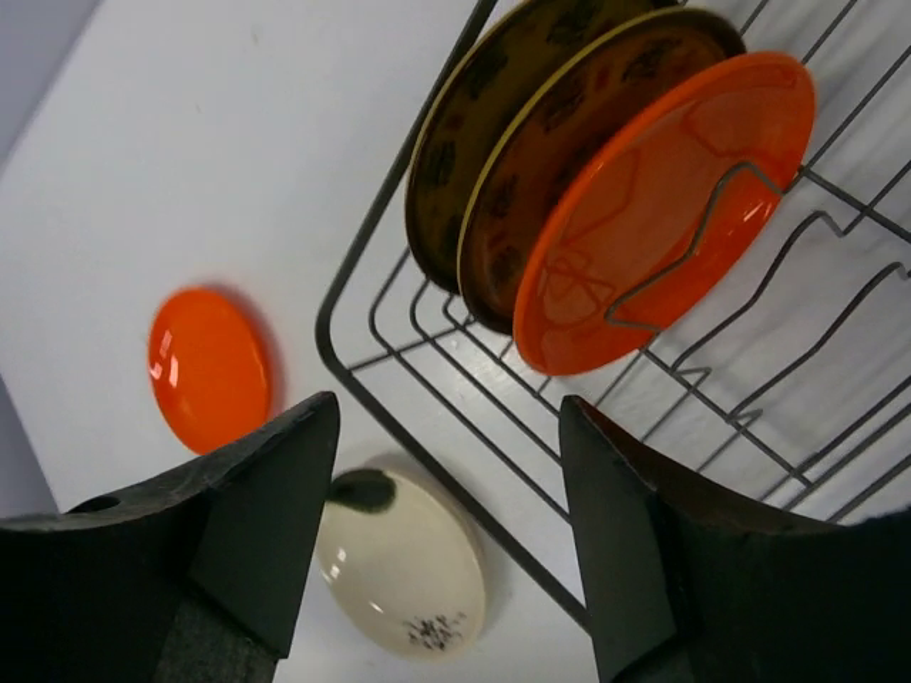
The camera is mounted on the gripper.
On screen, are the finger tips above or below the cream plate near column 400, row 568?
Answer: above
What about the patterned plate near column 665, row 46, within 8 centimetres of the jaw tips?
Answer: no
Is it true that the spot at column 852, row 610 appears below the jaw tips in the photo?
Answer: yes
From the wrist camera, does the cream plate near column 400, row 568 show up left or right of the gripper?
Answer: left
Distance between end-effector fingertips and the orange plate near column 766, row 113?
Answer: 16.3 centimetres
